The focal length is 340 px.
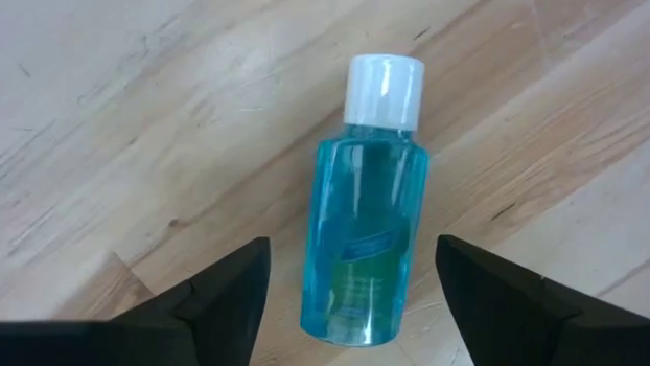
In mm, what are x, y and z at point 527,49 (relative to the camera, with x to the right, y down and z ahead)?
(69, -46, 115)

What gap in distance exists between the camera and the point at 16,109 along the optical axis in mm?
109

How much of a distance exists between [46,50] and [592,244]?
0.20m

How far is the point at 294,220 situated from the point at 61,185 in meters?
0.08

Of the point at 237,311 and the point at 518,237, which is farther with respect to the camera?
the point at 518,237

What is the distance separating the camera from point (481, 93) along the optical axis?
11.7 centimetres

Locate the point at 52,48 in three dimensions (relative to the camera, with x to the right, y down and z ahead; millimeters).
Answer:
(-86, -42, 106)

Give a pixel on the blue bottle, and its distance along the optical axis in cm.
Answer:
(363, 226), 9.9 cm

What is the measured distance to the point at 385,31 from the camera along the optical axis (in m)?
0.11

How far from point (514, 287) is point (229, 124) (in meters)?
0.09

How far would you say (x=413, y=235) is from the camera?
0.349ft

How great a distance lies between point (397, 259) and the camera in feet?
0.34

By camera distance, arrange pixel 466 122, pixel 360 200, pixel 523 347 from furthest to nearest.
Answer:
pixel 466 122 > pixel 360 200 > pixel 523 347

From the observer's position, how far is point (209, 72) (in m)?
0.11

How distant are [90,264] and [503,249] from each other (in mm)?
151

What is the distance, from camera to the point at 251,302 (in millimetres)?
85

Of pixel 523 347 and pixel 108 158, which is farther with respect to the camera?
pixel 108 158

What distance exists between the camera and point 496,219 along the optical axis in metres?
0.12
